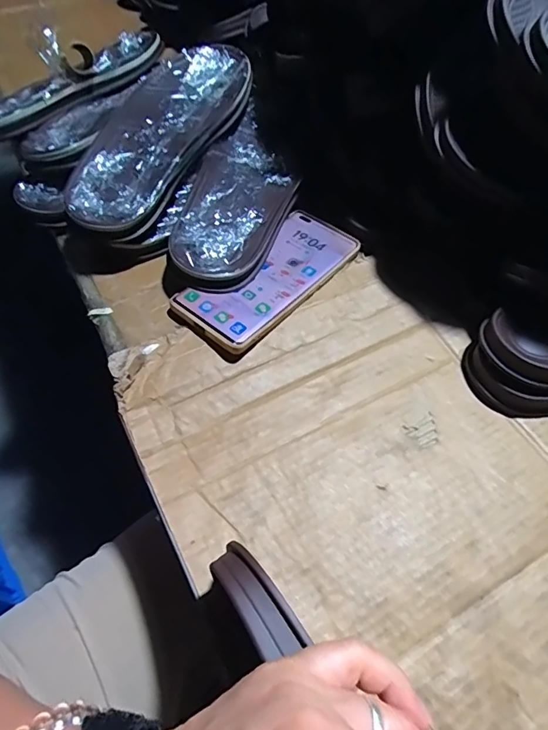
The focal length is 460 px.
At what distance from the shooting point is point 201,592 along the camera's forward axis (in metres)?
0.27

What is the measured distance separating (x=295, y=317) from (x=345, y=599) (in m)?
0.21

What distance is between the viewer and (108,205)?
379 mm

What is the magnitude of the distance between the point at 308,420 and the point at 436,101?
25.1 cm

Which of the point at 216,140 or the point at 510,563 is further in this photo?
the point at 216,140

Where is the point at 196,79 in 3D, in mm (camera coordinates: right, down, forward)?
(-77, -284, 462)

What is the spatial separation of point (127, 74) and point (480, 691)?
647 mm

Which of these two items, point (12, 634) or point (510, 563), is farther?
point (12, 634)

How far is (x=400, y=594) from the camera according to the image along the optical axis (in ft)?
0.90

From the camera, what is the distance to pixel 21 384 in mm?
1298

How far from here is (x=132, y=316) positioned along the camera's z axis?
37.4 centimetres

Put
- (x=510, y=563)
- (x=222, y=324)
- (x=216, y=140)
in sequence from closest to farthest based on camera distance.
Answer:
(x=510, y=563) → (x=222, y=324) → (x=216, y=140)

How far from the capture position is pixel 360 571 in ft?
0.91

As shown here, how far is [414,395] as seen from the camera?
35.6cm

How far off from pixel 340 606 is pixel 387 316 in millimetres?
225

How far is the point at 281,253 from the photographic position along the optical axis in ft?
1.32

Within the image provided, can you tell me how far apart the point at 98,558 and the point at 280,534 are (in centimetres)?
22.1

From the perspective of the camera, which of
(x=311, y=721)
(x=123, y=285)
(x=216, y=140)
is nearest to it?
(x=311, y=721)

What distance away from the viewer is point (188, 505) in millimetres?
299

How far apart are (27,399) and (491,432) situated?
4.125 feet

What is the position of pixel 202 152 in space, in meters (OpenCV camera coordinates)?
(-0.066, -0.196, 0.427)

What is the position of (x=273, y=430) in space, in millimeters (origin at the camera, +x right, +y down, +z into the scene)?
(-1, 47, 334)
